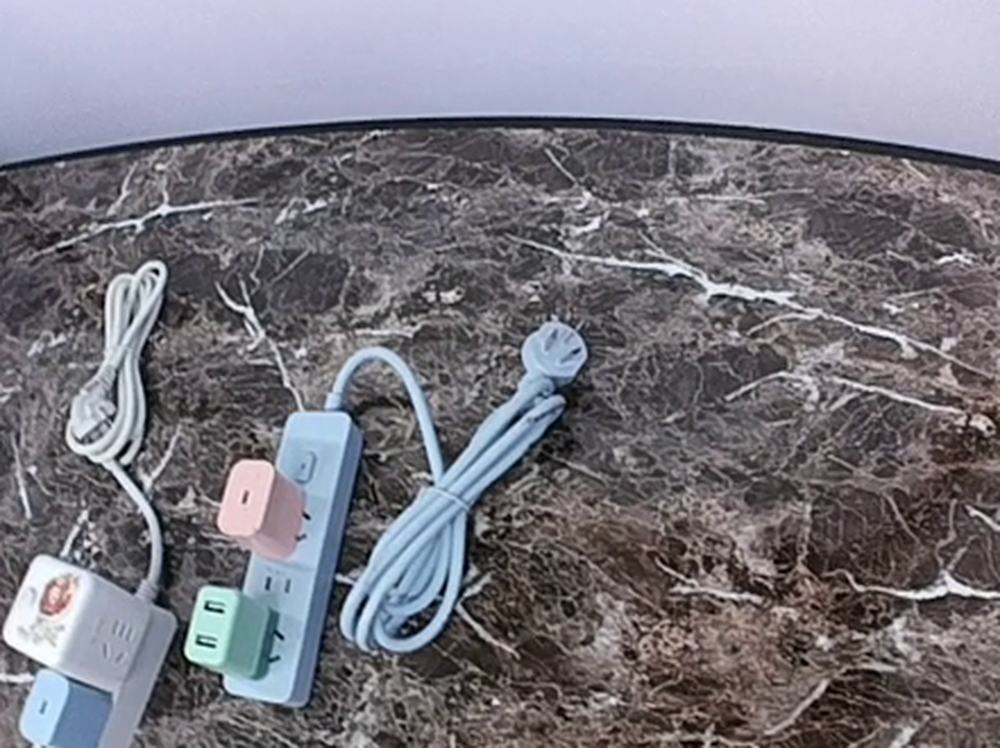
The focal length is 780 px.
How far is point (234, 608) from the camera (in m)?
0.37
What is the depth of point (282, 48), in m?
0.59
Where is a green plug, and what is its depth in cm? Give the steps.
Position in the image: (230, 629)
Opposite edges: (222, 673), (241, 589)
Span in pixels = √((241 − 222)² + (673 − 589)²) = 86 px
True span ≈ 4.3 cm
Depth = focal length × true span / span in pixels = 780 × 4.3 / 86 = 39.0 cm
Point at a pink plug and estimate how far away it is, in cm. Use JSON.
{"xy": [266, 506], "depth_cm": 39.6}
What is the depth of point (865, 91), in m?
0.47
